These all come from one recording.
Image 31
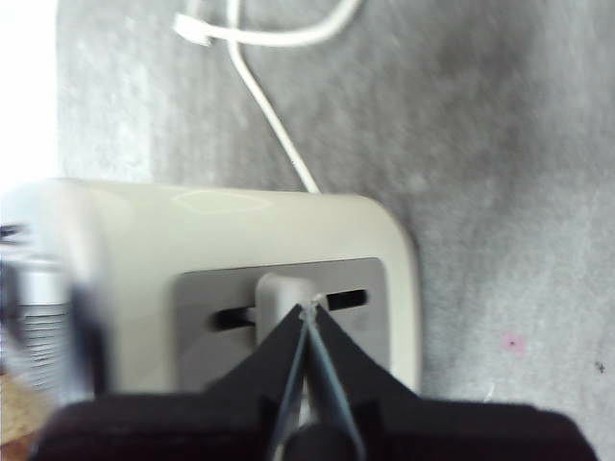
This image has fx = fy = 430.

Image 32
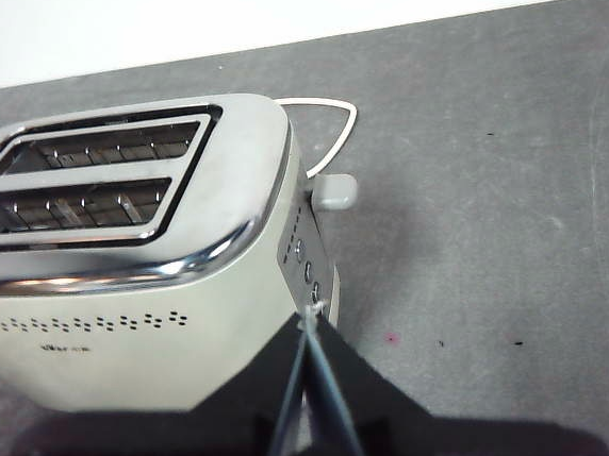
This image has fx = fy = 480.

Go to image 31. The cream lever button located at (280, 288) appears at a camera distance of 15.2 cm.
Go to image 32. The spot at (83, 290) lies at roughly 23.0 cm from the camera.
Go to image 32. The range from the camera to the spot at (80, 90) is 83.4 cm.
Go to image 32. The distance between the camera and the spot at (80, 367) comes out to 29.7 cm.
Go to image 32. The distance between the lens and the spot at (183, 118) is 30.3 cm.
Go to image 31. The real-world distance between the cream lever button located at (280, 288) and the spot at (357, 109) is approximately 17.3 cm.
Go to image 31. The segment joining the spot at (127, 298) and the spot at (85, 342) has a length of 1.7 cm.
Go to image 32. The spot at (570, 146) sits 46.4 cm from the camera.
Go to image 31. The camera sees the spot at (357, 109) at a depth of 28.7 cm.
